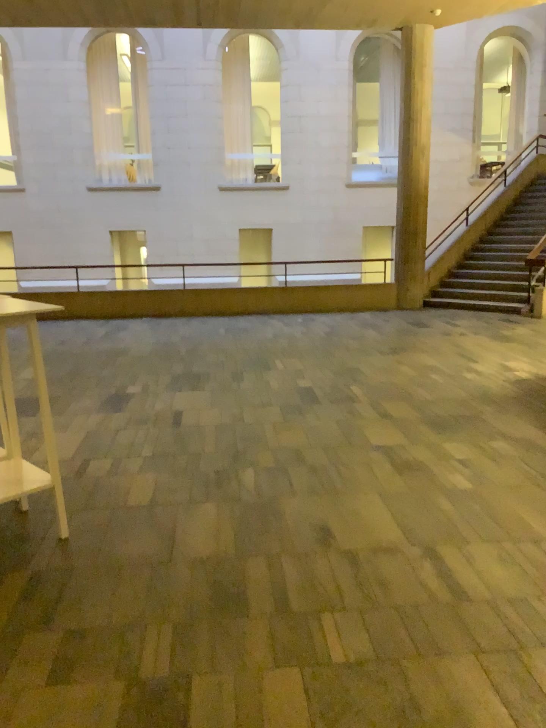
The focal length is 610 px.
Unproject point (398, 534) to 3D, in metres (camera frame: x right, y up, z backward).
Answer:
(0.63, -0.90, -3.05)

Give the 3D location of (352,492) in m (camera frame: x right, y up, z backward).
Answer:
(0.47, -0.79, -3.54)

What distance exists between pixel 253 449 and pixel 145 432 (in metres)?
0.89

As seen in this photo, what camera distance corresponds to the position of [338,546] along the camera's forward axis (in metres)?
2.96

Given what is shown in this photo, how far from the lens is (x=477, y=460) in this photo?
396 cm

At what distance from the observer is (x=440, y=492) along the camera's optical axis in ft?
11.5

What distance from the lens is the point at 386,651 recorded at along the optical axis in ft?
7.30

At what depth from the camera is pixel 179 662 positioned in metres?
2.18

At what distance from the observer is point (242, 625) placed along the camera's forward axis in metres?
2.38

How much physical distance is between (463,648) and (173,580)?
4.03ft

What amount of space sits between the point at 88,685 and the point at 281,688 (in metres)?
0.66

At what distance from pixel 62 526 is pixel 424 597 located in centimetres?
175

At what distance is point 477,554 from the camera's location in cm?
286

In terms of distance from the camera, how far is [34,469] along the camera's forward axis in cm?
318

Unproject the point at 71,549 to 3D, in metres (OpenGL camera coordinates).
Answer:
(-0.97, -0.94, -2.95)

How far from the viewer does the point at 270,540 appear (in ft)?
9.92

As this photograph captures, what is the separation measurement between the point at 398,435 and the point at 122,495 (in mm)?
2013
